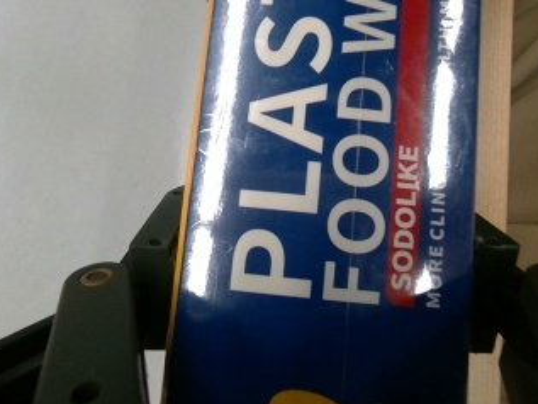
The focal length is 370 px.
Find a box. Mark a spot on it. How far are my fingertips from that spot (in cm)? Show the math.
Where the fingertips would meet: pixel (299, 210), depth ≈ 11.2 cm
Box: pixel (323, 292), depth ≈ 6.9 cm
Ahead = object depth - fingertip depth = 6.9 - 11.2 = -4.3 cm
Right of the fingertips ≈ 0.1 cm
Down from the fingertips ≈ 1.5 cm
Distance = √(ahead² + right² + down²) = √((-4.3)² + 0.1² + 1.5²) = 4.6 cm
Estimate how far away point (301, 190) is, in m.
0.07
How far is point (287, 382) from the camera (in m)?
0.07
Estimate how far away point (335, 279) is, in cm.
6.9
